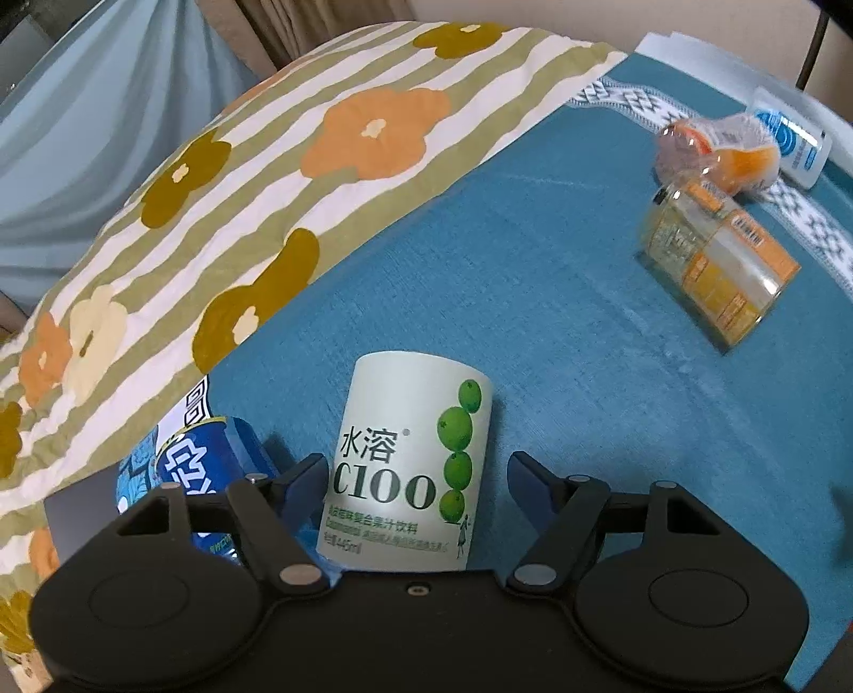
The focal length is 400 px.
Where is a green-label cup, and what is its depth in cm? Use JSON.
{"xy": [407, 462], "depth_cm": 13.4}
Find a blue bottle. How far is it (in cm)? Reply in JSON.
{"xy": [197, 468], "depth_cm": 15.8}
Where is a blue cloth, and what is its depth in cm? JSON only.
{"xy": [533, 320], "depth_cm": 20.7}
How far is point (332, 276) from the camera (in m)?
0.265
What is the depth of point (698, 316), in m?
0.180
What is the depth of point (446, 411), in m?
0.141
